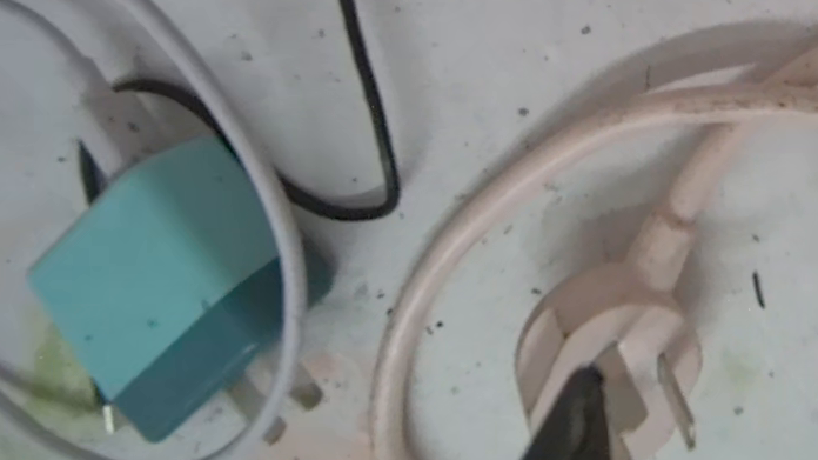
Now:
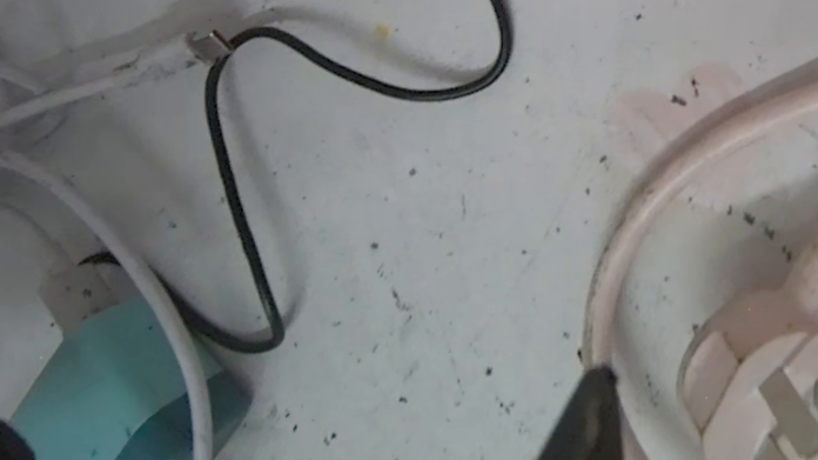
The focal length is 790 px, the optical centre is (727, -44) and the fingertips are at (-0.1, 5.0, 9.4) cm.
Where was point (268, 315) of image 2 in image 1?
[383, 181]
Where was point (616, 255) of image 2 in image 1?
out of view
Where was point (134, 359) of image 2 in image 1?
[205, 218]
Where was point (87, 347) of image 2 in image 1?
[141, 197]
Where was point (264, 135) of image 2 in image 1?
out of view
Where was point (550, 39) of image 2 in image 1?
out of view
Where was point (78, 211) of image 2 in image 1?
[146, 27]
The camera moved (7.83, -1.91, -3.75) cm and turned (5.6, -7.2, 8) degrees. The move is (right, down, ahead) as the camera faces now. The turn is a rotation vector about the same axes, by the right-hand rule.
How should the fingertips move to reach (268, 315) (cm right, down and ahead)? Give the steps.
Same point in image 1: (383, 181)
Lens distortion: small
With the camera's turn undone = (383, 181) rotated by (-5.6, 7.2, -8) degrees = (524, 294)
Parallax in x = 524 - 268 = 256 px
Pixels from centre = 524 - 727 = -203 px
Depth = (focal length * move right - pixels from centre * move ahead) / parallax = (790 * 7.83 - (-203) * (-3.75)) / 256 = (6185.7 - 761.25) / 256 = 5424.45 / 256 = 21.2 cm
Right of the camera: about -12.3 cm
Down from the camera: about 9.0 cm
Offset = (right, down, depth) - fingertips = (-12.3, 9.0, 21.2) - (-0.1, 5.0, 9.4) = (-12.2, 4.0, 11.8) cm
Is that point where the fingertips would close? no
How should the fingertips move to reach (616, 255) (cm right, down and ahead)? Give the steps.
Same point in image 1: out of view, so can't triangulate
Estimated depth: about 19.6 cm
Right of the camera: about -2.7 cm
Down from the camera: about 6.9 cm
Offset = (right, down, depth) - fingertips = (-2.7, 6.9, 19.6) - (-0.1, 5.0, 9.4) = (-2.6, 1.9, 10.2) cm
Is that point where the fingertips would close? no
